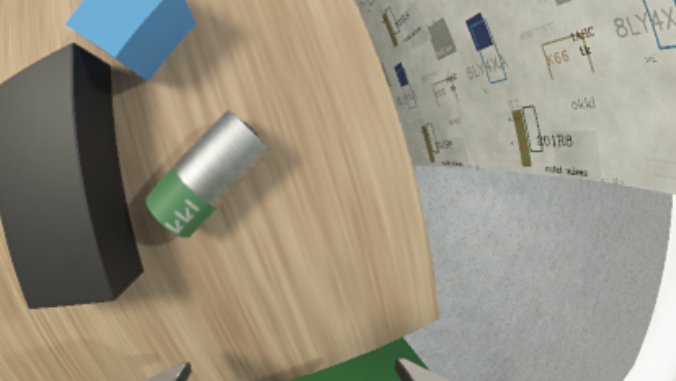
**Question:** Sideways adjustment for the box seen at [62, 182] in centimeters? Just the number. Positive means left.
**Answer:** 8.8

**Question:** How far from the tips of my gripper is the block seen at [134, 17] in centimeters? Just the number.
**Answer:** 16.2

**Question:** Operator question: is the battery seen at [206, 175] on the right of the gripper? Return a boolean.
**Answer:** False

